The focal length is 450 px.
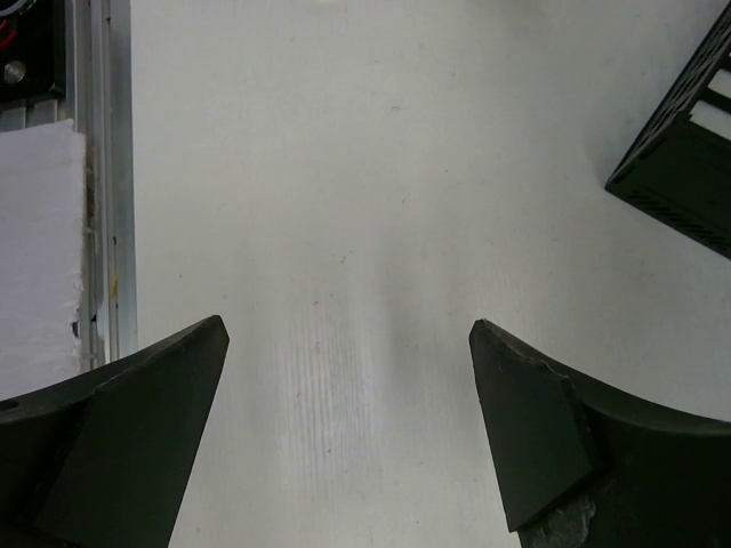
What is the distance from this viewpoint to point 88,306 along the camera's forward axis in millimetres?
332

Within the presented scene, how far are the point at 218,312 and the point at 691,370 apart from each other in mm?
299

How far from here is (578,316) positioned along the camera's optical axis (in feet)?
0.892

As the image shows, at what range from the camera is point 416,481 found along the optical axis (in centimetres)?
27.4

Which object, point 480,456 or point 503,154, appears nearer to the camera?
point 480,456

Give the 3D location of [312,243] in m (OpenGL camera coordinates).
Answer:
(-0.037, 0.025, -0.307)

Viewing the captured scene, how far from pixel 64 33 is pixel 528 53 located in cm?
37.2

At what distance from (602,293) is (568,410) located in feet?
0.722

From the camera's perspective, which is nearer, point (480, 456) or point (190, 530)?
point (480, 456)

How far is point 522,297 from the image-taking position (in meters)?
0.279

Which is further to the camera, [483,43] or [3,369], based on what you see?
[3,369]

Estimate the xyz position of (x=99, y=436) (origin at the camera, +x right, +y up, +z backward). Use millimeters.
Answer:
(-48, -28, -80)

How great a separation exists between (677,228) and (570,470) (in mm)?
250

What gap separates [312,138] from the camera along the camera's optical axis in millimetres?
318

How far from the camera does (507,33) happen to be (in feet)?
0.998

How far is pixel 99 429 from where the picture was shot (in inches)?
3.16

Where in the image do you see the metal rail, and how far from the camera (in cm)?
[96,171], 35.3 cm

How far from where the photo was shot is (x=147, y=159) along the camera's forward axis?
0.338 metres
